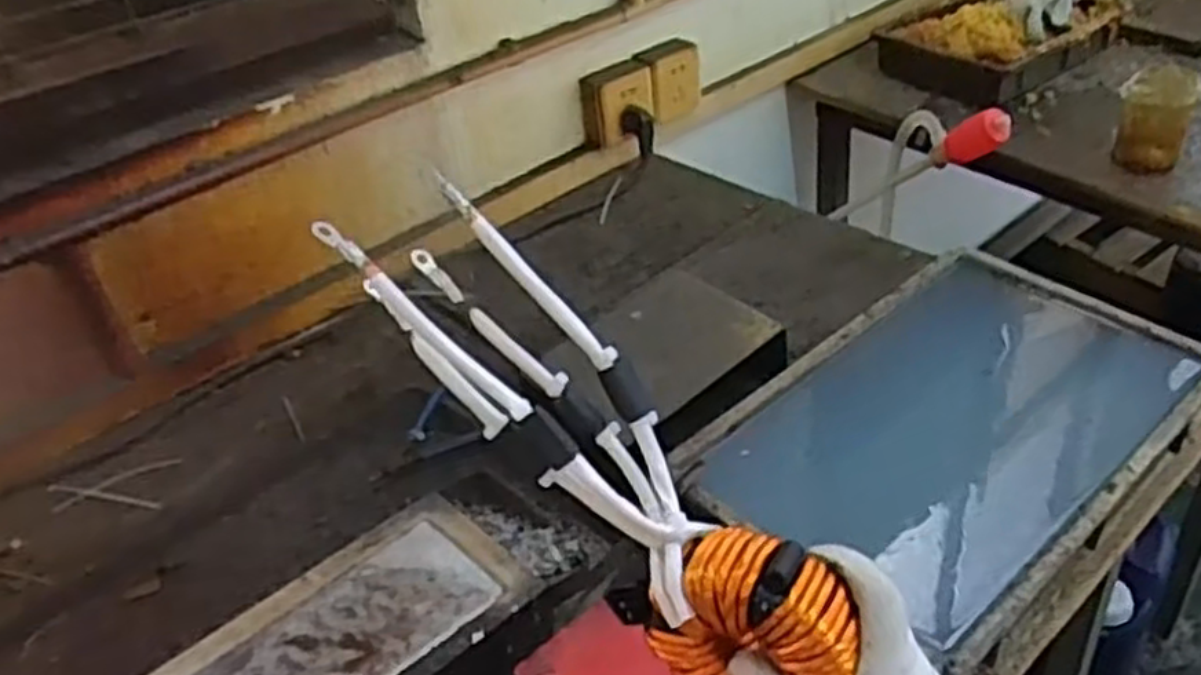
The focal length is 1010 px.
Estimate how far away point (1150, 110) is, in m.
1.280
